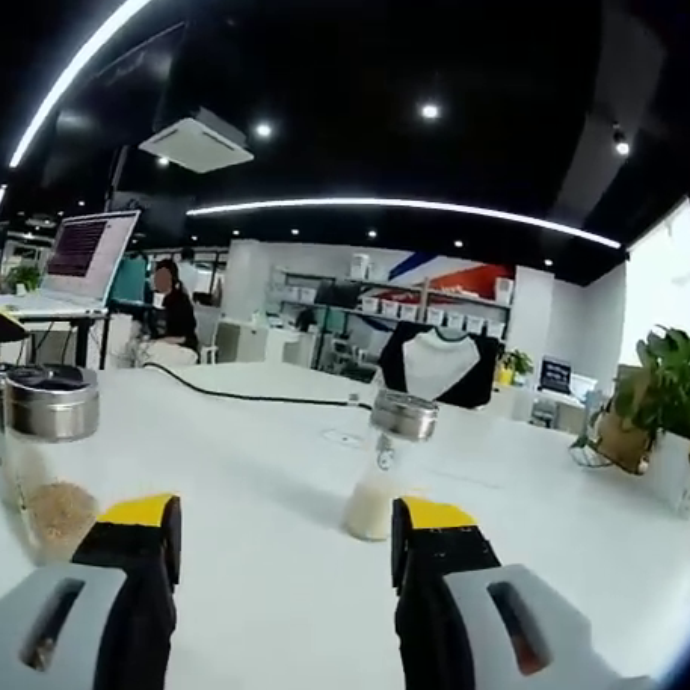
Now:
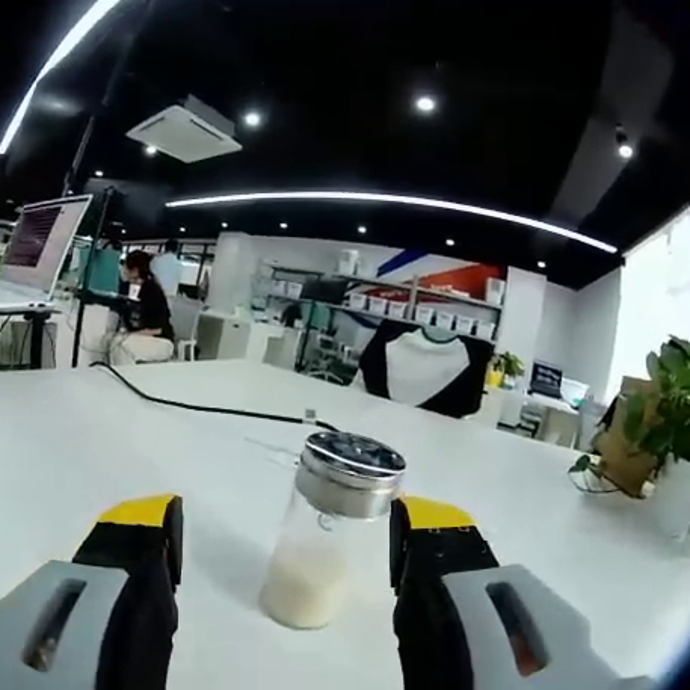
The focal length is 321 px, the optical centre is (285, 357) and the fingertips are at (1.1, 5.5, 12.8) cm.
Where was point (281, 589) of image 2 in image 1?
[361, 507]
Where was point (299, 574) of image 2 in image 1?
[376, 490]
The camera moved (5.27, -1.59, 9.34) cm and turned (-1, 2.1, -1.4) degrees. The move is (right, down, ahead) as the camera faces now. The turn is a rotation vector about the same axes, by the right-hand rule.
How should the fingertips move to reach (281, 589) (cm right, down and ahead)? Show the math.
Match in image 1: (361, 507)
Lens distortion: too large to triangulate
Estimated depth ≈ 15.2 cm
Right of the camera ≈ -0.2 cm
Down from the camera ≈ 13.7 cm
Offset = (right, down, depth) − fingertips = (-0.2, 13.7, 15.2) − (1.1, 5.5, 12.8) = (-1.3, 8.2, 2.4) cm
Between the fingers? no
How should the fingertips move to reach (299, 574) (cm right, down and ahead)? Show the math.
Match in image 1: (376, 490)
Lens distortion: too large to triangulate
Estimated depth ≈ 14.6 cm
Right of the camera ≈ 0.8 cm
Down from the camera ≈ 11.9 cm
Offset = (right, down, depth) − fingertips = (0.8, 11.9, 14.6) − (1.1, 5.5, 12.8) = (-0.3, 6.4, 1.8) cm
Between the fingers? no
